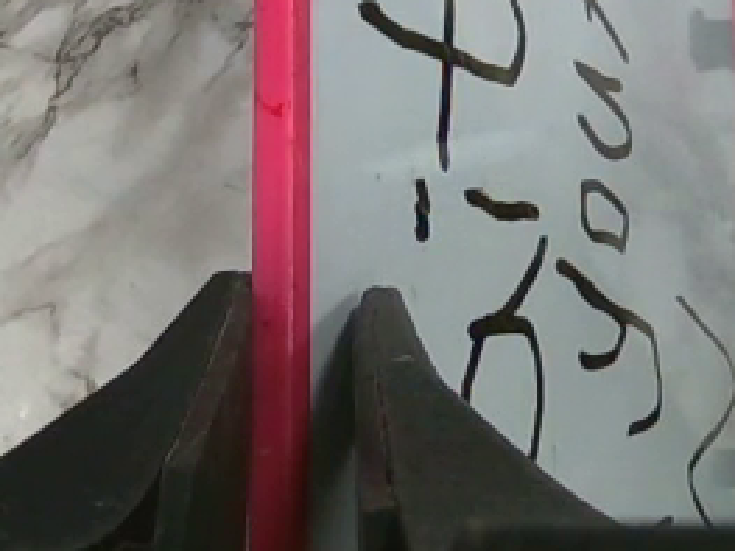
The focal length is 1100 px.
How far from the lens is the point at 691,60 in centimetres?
31.5

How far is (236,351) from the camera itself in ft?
0.388

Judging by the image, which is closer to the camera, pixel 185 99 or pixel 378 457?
pixel 378 457

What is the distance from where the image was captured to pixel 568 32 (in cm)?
22.6

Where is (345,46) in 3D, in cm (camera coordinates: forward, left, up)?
(14.8, 0.3, 3.1)

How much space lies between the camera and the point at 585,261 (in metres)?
0.226

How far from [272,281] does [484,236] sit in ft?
0.199

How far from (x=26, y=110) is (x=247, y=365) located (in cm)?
26.6

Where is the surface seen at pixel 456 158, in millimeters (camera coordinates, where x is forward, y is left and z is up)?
(177, -14, 19)

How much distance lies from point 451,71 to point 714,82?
0.615 ft

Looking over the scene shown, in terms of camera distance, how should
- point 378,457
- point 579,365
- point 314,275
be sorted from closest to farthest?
point 378,457 → point 314,275 → point 579,365

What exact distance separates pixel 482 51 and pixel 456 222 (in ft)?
0.107

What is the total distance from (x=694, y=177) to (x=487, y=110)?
139 mm

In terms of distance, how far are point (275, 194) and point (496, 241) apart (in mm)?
63

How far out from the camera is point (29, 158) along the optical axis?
0.359m

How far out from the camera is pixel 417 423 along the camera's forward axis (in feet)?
0.315

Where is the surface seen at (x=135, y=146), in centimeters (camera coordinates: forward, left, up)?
(36.5, 7.8, 4.3)

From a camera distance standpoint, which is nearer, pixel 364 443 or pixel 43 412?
pixel 364 443

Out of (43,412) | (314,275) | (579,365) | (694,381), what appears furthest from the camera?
(43,412)

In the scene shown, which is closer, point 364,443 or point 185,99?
point 364,443

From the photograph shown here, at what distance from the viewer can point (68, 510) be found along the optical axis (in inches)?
2.94

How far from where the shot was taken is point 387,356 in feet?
0.376

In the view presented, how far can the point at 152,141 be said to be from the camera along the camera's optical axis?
366 millimetres
